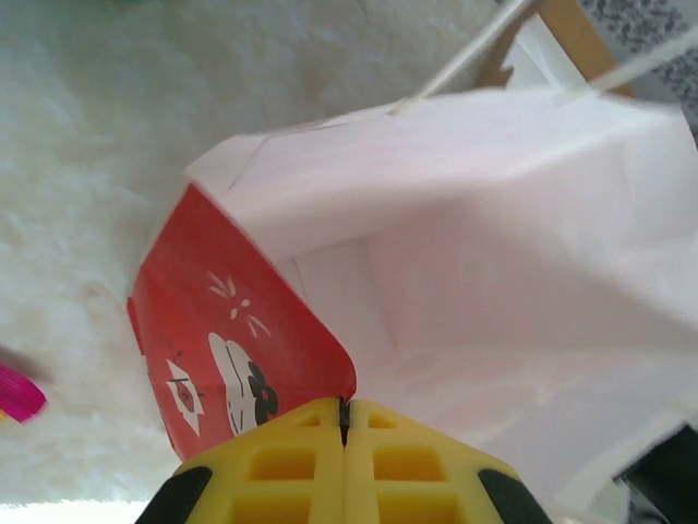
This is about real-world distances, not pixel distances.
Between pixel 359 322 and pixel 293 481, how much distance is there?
1.061ft

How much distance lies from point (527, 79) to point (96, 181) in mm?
470

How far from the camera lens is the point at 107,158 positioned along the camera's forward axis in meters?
0.302

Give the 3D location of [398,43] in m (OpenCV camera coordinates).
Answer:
(0.058, -0.228, 0.438)

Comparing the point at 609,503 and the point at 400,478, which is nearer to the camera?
the point at 400,478

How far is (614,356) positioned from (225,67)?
0.350 m

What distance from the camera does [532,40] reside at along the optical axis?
511 millimetres

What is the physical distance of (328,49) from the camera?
39.6 cm

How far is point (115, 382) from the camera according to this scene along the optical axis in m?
0.299

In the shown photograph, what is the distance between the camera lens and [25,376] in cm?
27.4

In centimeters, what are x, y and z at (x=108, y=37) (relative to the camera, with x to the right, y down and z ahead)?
(-16.8, -16.4, 30.5)

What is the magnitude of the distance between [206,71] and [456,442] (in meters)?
0.349

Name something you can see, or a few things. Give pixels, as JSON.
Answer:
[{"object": "white-and-red paper bag", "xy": [458, 241]}]

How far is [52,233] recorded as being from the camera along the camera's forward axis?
0.932ft

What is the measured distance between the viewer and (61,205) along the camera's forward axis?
0.287 m

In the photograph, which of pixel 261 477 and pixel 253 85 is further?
pixel 253 85

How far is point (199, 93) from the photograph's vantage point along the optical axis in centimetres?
33.6

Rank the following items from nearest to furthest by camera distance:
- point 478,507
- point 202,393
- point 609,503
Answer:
point 478,507
point 202,393
point 609,503
